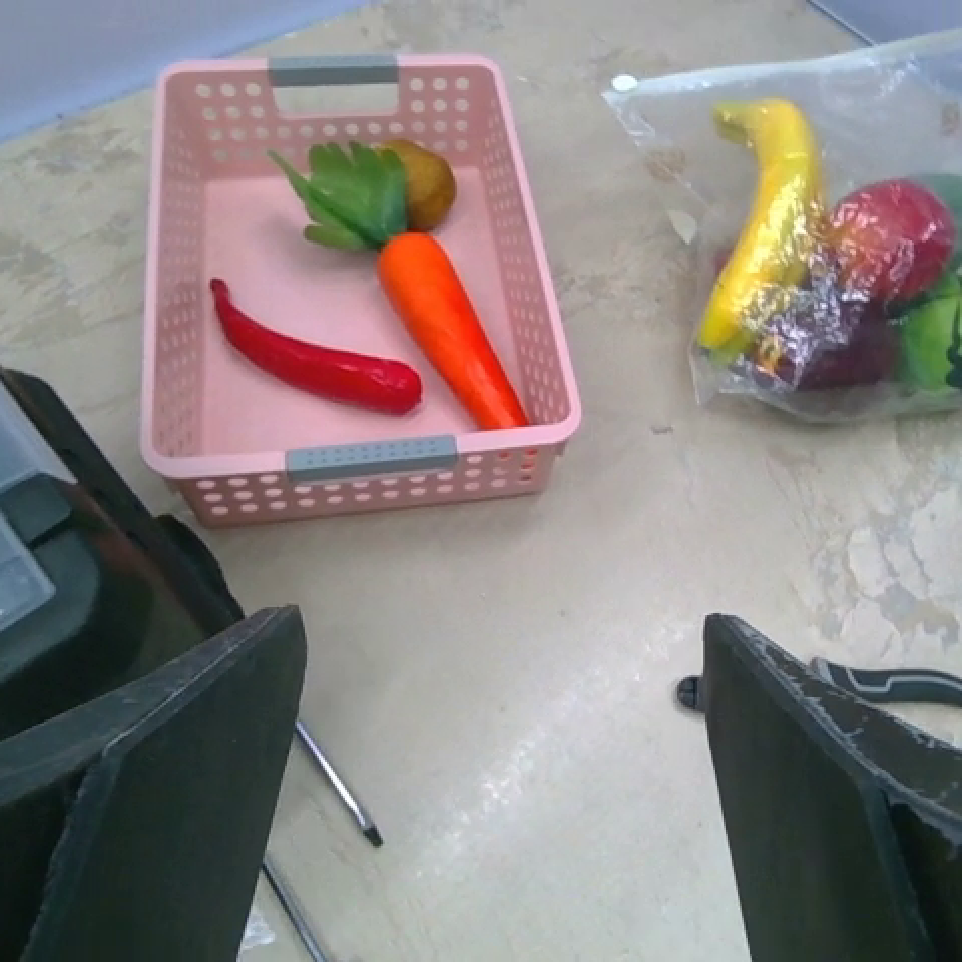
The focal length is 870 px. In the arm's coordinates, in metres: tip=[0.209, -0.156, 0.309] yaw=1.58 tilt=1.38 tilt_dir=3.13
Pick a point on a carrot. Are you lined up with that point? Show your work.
Carrot: pixel (417, 271)
Where the gripper would land if it went straight down: (470, 867)
Offset right in the picture ≈ -0.047 m
Offset up in the picture ≈ 0.321 m
Picture right, in the arm's axes = (cos(yaw), sin(yaw)) = (cos(1.58), sin(1.58)) = (-0.009, 1.000)
Picture up, in the arm's axes = (-sin(yaw), cos(yaw)) = (-1.000, -0.009)
Move = offset right · picture right + offset up · picture up = -0.047 · (-0.009, 1.000) + 0.321 · (-1.000, -0.009) = (-0.321, -0.050) m
Goal = tip + move = (0.209, -0.156) + (-0.321, -0.050) = (-0.112, -0.206) m
Length of the move = √((-0.321)² + (-0.050)²) = 0.325 m
Lined up (within 0.02 m)? 0.325 ≥ 0.02, so no
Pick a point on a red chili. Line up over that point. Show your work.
Red chili: pixel (353, 379)
Where the gripper would land if it went straight down: (470, 867)
Offset right in the picture ≈ -0.079 m
Offset up in the picture ≈ 0.251 m
Picture right, in the arm's axes = (cos(yaw), sin(yaw)) = (cos(1.58), sin(1.58)) = (-0.009, 1.000)
Picture up, in the arm's axes = (-sin(yaw), cos(yaw)) = (-1.000, -0.009)
Move = offset right · picture right + offset up · picture up = -0.079 · (-0.009, 1.000) + 0.251 · (-1.000, -0.009) = (-0.250, -0.081) m
Goal = tip + move = (0.209, -0.156) + (-0.250, -0.081) = (-0.041, -0.237) m
Length of the move = √((-0.250)² + (-0.081)²) = 0.263 m
Already lined up (within 0.02 m)? 0.263 ≥ 0.02, so no
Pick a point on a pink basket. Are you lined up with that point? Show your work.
Pink basket: pixel (235, 429)
Where the gripper would land if it went straight down: (470, 867)
Offset right in the picture ≈ -0.146 m
Offset up in the picture ≈ 0.229 m
Picture right, in the arm's axes = (cos(yaw), sin(yaw)) = (cos(1.58), sin(1.58)) = (-0.009, 1.000)
Picture up, in the arm's axes = (-sin(yaw), cos(yaw)) = (-1.000, -0.009)
Move = offset right · picture right + offset up · picture up = -0.146 · (-0.009, 1.000) + 0.229 · (-1.000, -0.009) = (-0.228, -0.148) m
Goal = tip + move = (0.209, -0.156) + (-0.228, -0.148) = (-0.019, -0.304) m
Length of the move = √((-0.228)² + (-0.148)²) = 0.272 m
Lined up (within 0.02 m)? 0.272 ≥ 0.02, so no
